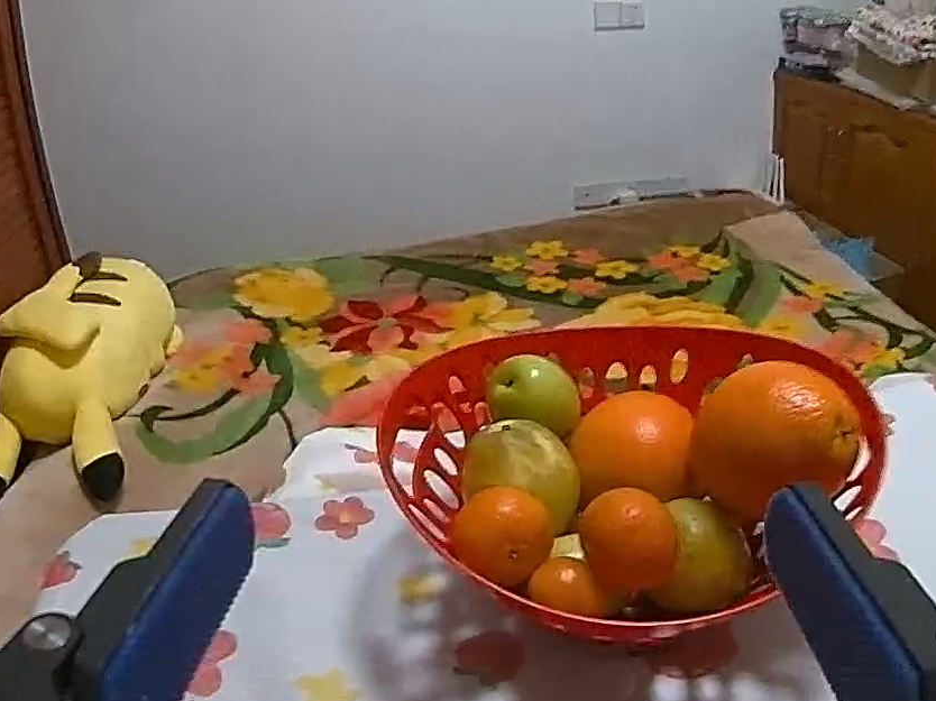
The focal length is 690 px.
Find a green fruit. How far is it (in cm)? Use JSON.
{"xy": [520, 454], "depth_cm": 32.5}
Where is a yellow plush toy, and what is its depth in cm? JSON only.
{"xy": [90, 338], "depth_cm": 83.6}
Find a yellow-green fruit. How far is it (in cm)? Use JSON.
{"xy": [714, 566], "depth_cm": 28.7}
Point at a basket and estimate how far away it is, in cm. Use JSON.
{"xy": [439, 399], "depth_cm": 37.9}
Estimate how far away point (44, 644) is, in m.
0.07
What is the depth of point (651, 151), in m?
2.27
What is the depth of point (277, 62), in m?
1.89
